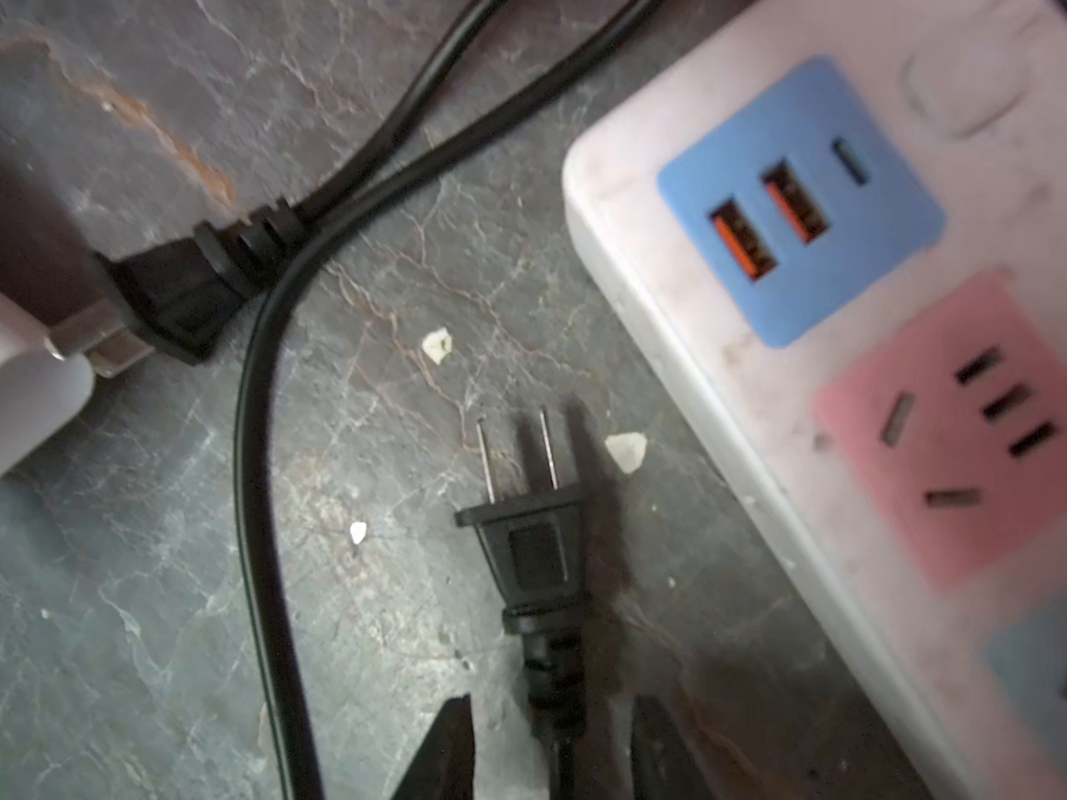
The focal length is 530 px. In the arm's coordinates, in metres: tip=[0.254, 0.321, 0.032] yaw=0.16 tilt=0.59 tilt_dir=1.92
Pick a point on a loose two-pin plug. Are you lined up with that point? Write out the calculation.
Loose two-pin plug: pixel (530, 540)
Where the gripper would land: (561, 718)
Offset right in the image ≈ -0.005 m
Offset up in the image ≈ 0.031 m
Image right, in the arm's axes = (cos(yaw), sin(yaw)) = (cos(0.16), sin(0.16)) = (0.987, 0.159)
Image up, in the arm's axes = (-sin(yaw), cos(yaw)) = (-0.159, 0.987)
Move = offset right × image right + offset up × image up = -0.005 × (0.987, 0.159) + 0.031 × (-0.159, 0.987) = (-0.010, 0.030) m
Goal = tip + move = (0.254, 0.321) + (-0.010, 0.030) = (0.244, 0.351) m
Distance to move = √((-0.010)² + 0.030²) = 0.032 m
Lined up (within 0.02 m)? 0.032 ≥ 0.02, so no
